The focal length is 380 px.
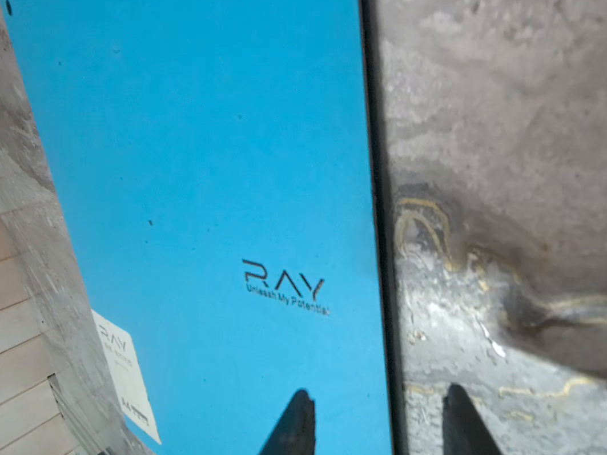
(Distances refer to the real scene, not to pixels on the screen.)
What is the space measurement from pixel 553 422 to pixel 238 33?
13.8 cm

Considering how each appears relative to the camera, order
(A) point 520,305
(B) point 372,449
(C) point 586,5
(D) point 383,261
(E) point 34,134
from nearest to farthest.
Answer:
(C) point 586,5
(A) point 520,305
(D) point 383,261
(B) point 372,449
(E) point 34,134

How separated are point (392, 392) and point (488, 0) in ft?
0.385

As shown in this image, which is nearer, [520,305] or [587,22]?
[587,22]

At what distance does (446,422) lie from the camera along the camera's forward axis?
0.096m

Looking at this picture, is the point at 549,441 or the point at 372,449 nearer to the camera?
the point at 549,441

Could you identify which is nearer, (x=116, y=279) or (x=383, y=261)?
(x=383, y=261)

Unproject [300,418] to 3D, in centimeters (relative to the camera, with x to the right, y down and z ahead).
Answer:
(0.0, 3.7, 8.4)

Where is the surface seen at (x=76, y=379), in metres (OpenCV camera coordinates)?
(-0.285, 0.181, 0.576)

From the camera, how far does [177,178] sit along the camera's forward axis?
0.170 meters

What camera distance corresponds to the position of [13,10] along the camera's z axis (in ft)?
0.735

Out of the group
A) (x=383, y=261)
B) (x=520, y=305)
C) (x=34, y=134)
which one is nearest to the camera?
(x=520, y=305)

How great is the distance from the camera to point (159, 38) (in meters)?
0.147

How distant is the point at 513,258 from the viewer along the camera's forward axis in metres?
0.088

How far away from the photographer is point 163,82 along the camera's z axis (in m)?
0.155

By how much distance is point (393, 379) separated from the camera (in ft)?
0.435

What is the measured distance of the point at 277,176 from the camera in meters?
0.131

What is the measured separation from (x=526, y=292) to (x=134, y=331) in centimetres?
23.1

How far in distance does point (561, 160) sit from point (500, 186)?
0.048ft

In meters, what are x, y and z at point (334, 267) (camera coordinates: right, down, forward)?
(0.011, 0.012, 0.128)

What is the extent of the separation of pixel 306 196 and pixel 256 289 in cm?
5.0

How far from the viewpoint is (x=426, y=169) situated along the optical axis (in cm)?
9.7

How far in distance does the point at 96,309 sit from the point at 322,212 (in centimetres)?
22.4
